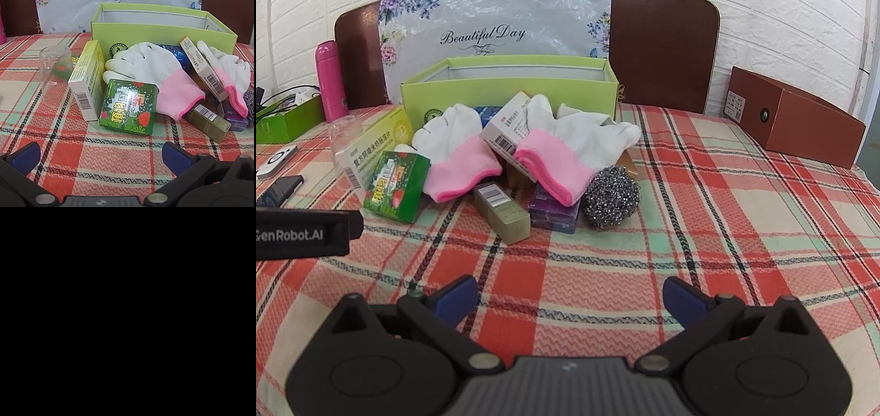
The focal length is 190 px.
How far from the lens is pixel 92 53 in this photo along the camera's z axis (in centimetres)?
26.3

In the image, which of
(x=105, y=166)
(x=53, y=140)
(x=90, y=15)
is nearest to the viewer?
(x=105, y=166)

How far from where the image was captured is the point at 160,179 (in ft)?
0.614

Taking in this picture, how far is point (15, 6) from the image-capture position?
1.517 ft

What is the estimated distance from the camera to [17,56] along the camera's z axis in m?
0.386

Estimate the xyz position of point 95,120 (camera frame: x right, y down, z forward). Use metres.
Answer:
(-0.042, 0.023, 0.253)

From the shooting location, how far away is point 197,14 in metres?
0.429

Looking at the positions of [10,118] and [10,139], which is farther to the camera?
[10,118]

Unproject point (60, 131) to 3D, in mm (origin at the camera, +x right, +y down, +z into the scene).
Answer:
(-86, 37, 234)

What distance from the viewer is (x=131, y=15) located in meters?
0.432

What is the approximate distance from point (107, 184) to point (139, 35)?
24.2cm

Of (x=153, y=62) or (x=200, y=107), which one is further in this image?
(x=153, y=62)

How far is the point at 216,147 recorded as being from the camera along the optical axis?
0.224 meters

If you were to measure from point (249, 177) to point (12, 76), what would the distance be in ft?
1.280

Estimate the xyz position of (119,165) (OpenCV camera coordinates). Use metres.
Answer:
(-0.006, 0.067, 0.199)

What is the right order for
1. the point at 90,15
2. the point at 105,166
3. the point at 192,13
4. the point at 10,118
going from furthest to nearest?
the point at 90,15 → the point at 192,13 → the point at 10,118 → the point at 105,166

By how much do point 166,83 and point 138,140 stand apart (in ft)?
0.294

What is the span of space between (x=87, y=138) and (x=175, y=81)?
141 mm

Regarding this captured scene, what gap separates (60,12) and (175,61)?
0.397 meters

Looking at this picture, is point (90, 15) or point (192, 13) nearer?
point (192, 13)

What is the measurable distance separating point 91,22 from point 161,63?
0.136 metres

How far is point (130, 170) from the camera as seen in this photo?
19.5 cm

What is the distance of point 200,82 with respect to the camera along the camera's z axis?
286 millimetres
